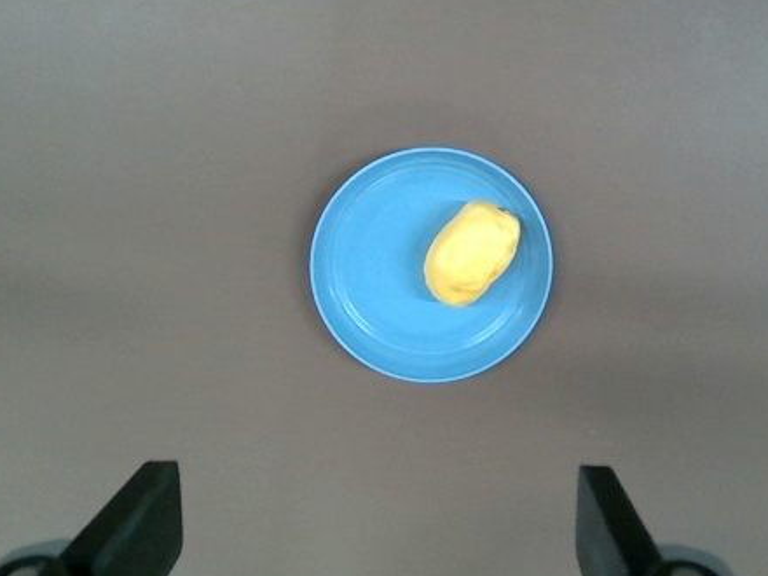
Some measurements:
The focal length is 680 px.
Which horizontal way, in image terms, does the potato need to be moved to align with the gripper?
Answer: left
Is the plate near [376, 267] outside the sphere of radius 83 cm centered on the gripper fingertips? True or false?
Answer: False.
